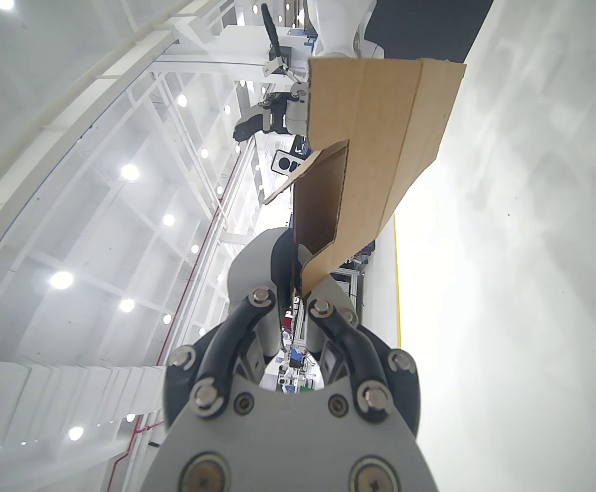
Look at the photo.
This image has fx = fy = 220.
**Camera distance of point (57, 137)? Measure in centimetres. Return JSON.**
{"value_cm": 255.5}

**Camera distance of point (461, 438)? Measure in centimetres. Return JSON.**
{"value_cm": 28.6}

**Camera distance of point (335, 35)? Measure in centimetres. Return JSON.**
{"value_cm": 25.8}

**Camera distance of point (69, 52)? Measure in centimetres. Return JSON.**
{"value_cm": 265.8}

